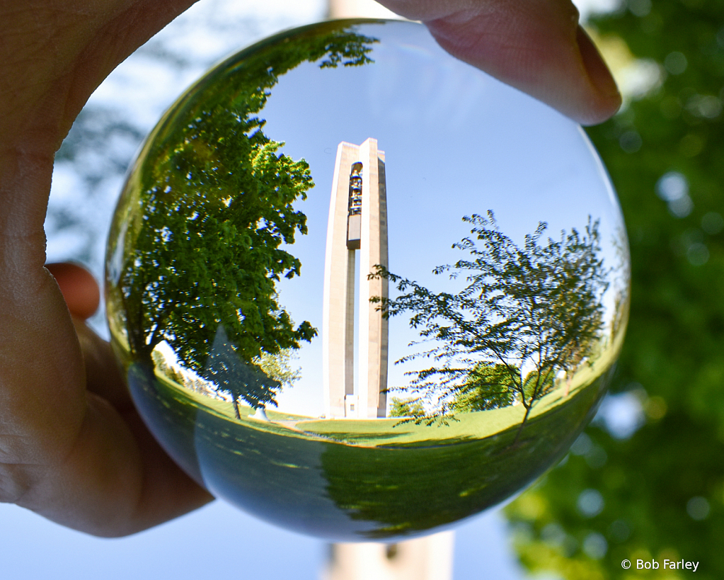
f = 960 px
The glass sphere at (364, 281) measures 3.1 inches across.
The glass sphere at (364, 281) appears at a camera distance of 5.4 inches.
